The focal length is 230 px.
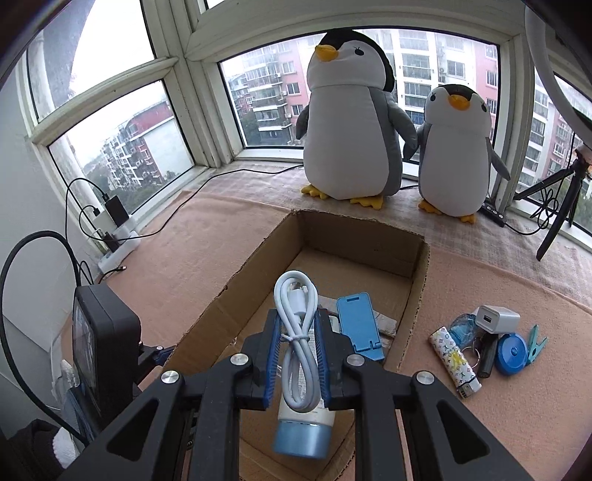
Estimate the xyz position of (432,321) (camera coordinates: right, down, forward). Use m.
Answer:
(0.149, 0.071, 0.214)

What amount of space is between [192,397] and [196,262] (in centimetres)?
31.8

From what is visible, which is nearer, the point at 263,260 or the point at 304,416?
the point at 304,416

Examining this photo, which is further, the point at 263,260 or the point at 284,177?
the point at 284,177

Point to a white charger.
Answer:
(497, 320)

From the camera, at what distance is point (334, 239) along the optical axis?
283mm

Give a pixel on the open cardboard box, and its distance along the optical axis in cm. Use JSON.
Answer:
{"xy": [418, 296], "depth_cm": 17.6}

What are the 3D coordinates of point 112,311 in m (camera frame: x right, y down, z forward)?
(-0.104, 0.031, 0.095)

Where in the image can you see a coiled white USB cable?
(296, 310)

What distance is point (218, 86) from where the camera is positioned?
0.463 m

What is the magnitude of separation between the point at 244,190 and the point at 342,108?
0.937 ft

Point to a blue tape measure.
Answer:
(510,355)

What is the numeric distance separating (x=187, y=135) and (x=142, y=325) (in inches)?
20.97

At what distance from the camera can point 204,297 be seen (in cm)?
29.8

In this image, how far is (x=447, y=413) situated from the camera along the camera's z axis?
1.85 inches

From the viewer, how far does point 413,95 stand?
303 mm

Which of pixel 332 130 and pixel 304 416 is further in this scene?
pixel 332 130

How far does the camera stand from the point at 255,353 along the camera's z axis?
0.084m

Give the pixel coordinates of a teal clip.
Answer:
(534, 344)

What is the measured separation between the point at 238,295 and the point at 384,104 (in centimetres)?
32.9

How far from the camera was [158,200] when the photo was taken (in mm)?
520

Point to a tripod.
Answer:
[571, 198]

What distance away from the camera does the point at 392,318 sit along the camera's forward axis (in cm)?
22.1
